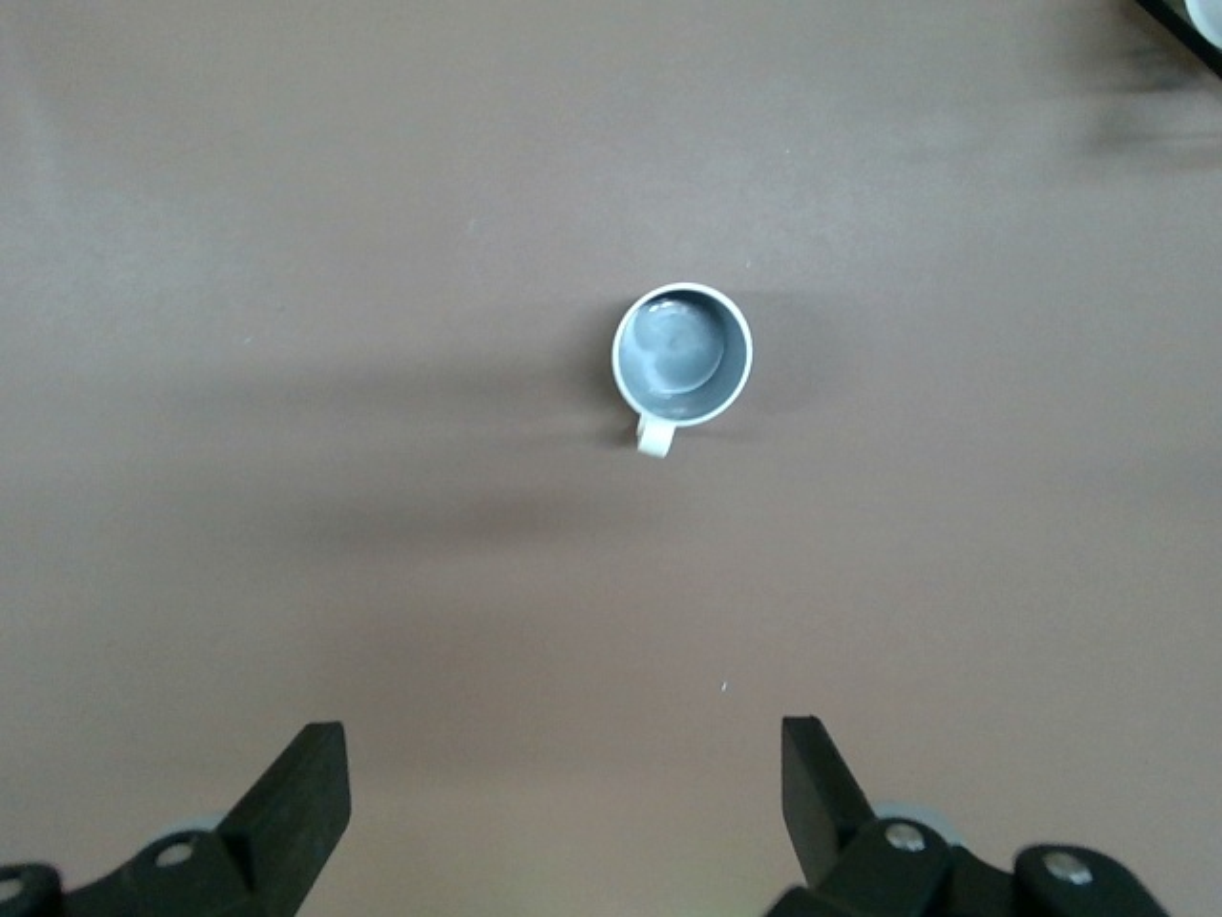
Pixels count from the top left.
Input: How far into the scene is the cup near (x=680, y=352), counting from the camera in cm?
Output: 52.8 centimeters
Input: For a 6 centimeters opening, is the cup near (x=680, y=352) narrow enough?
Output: No
